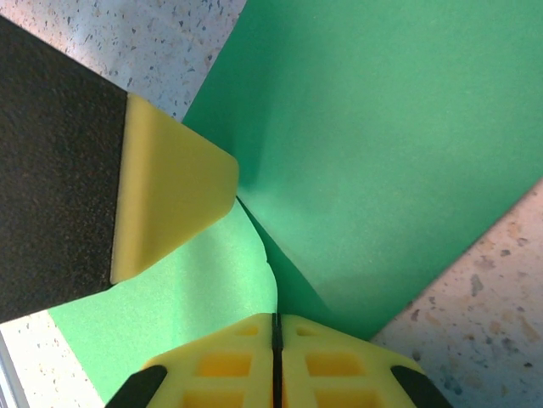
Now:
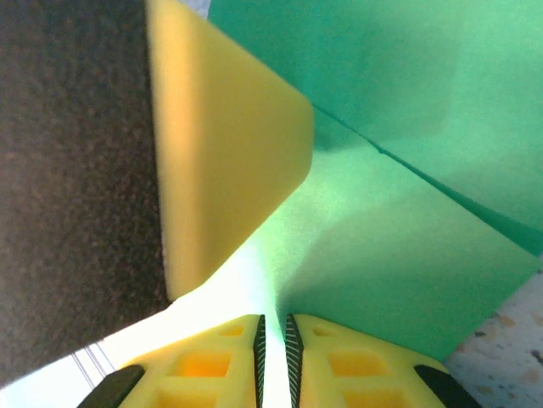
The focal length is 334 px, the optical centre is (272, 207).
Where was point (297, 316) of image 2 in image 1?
on the gripper
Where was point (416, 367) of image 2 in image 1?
on the gripper
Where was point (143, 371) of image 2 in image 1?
on the gripper
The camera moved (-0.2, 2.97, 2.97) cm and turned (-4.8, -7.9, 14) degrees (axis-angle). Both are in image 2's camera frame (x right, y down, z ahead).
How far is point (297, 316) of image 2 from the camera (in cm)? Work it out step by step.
In image 1: it moves with the camera, so can't triangulate
Depth ≈ 8.6 cm
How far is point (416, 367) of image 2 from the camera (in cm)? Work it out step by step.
In image 1: it moves with the camera, so can't triangulate
Depth ≈ 6.1 cm
